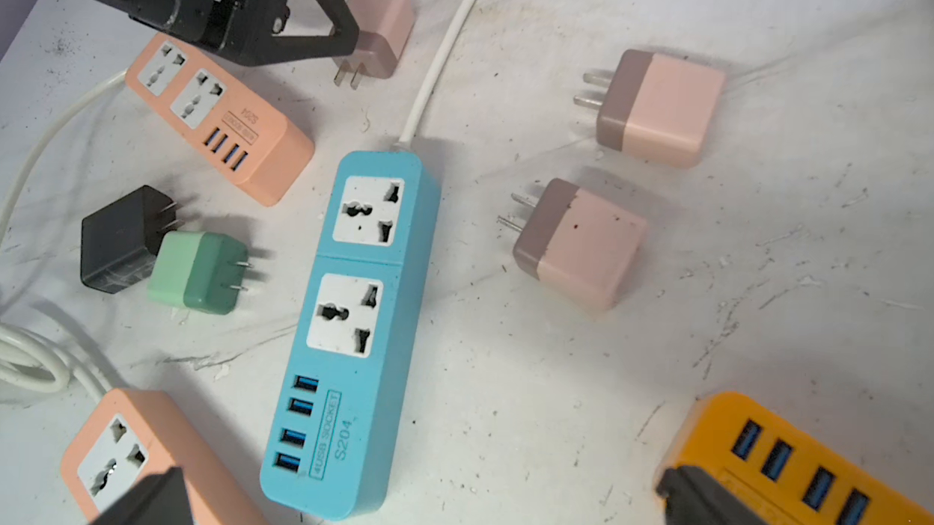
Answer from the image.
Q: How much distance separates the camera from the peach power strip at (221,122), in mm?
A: approx. 314 millimeters
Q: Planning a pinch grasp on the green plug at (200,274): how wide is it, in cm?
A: approx. 5.2 centimeters
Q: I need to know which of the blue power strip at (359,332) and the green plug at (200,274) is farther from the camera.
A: the green plug
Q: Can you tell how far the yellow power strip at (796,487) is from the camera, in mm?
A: approx. 163 millimeters
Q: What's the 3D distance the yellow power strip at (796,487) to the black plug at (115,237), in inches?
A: approx. 13.9 inches
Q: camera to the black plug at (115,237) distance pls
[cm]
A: approx. 31.4 centimeters
